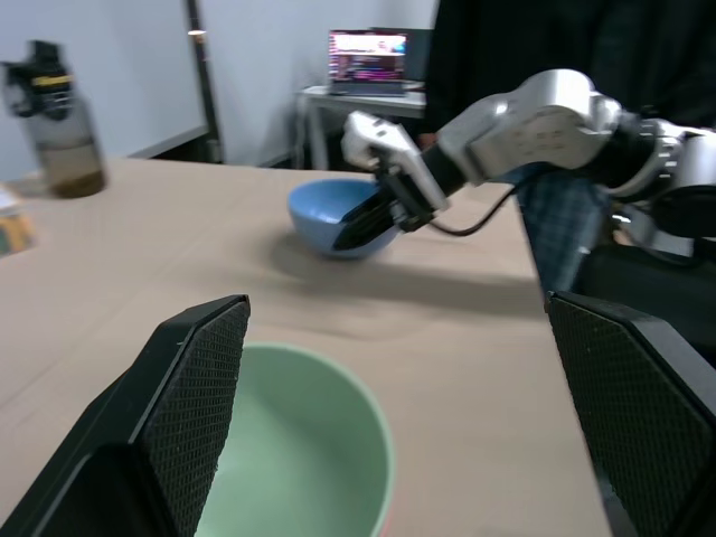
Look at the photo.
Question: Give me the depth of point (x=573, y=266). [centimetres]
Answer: ~94.2 cm

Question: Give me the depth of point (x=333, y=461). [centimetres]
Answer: ~23.7 cm

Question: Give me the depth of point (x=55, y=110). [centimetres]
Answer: ~60.6 cm

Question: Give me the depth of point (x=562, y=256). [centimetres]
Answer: ~94.0 cm

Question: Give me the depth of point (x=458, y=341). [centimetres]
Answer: ~36.1 cm

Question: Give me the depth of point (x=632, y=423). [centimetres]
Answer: ~7.2 cm

